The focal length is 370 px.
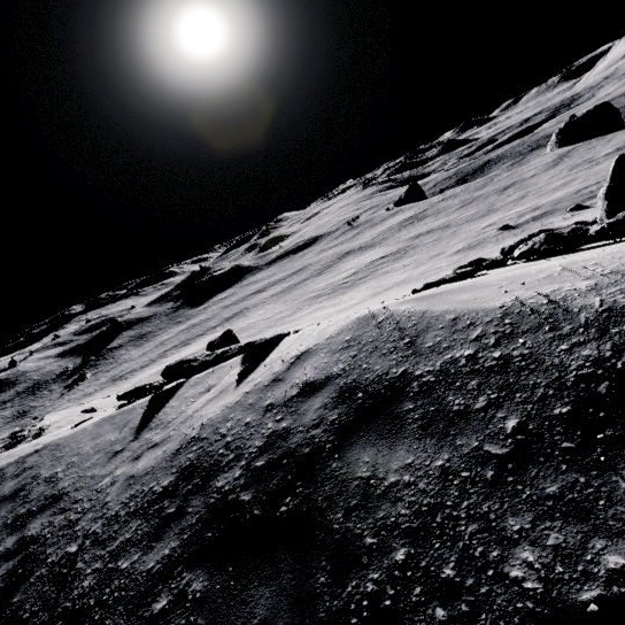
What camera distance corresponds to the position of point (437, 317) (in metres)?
4.86

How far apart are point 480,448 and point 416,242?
187 feet

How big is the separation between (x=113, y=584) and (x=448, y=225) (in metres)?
61.6

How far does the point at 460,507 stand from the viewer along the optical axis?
2.79m

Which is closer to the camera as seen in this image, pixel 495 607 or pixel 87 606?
pixel 495 607

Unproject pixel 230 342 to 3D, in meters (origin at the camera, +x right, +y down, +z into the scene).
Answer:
(-5.94, 2.17, 26.34)

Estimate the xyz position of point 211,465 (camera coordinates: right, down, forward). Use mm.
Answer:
(-1333, 2019, 4891)

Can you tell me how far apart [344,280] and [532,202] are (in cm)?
2609

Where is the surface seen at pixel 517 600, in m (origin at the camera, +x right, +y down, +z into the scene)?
(1.16, 1.63, 2.21)

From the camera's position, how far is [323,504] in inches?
135

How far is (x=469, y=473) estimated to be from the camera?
9.69 ft

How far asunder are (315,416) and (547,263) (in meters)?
4.20

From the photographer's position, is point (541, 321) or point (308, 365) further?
point (308, 365)

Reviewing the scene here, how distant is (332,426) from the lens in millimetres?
4224

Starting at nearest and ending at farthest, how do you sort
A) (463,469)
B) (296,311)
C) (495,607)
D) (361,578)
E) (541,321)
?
(495,607) < (361,578) < (463,469) < (541,321) < (296,311)

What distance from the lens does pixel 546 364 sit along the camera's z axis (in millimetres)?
3390

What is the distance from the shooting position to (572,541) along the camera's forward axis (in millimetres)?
2295

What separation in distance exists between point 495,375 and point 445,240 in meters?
49.8

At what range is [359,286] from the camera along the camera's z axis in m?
45.2

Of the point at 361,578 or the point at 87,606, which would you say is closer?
the point at 361,578

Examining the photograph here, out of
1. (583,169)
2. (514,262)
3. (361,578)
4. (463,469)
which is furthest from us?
(583,169)

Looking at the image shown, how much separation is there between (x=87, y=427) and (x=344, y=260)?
219 feet

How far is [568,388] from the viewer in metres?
3.09
